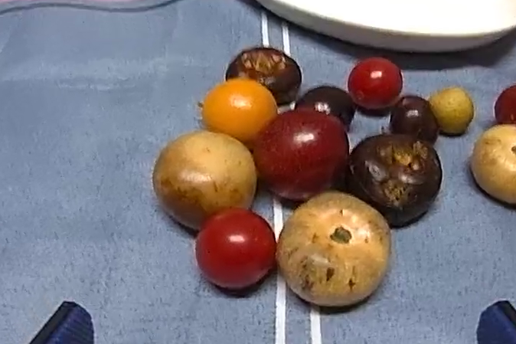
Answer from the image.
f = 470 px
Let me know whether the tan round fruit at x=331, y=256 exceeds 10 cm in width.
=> Nope.
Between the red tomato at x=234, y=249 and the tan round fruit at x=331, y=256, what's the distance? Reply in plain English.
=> Taking depth into account, the red tomato at x=234, y=249 and the tan round fruit at x=331, y=256 are 3.5 cm apart.
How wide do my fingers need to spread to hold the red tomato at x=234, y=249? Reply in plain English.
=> In reality, the red tomato at x=234, y=249 is 3.0 cm wide.
